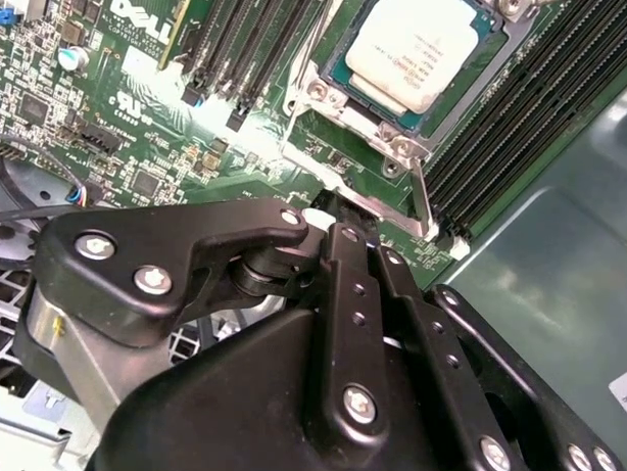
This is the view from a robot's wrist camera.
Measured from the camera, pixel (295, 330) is 3 in away.
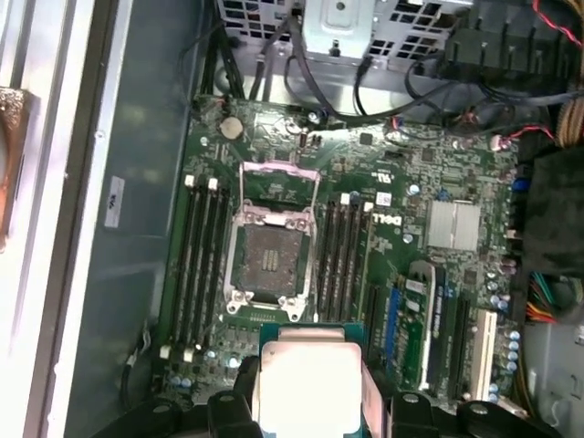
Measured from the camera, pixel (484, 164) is 13 in away.
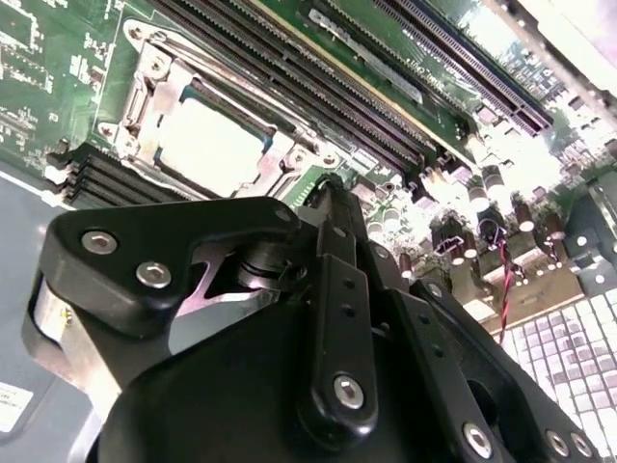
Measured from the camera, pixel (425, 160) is 6 in away.
